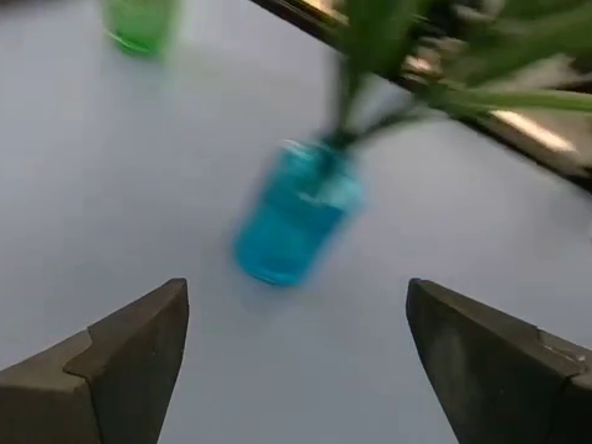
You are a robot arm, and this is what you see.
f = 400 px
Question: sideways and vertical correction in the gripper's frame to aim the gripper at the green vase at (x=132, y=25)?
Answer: Move 14.0 cm to the left and 10.8 cm up.

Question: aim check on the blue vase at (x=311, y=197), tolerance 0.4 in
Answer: No.

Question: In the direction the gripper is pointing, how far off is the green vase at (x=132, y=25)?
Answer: About 33.7 cm, forward only.

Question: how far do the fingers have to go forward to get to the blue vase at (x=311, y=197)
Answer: About 13.7 cm along the axis.

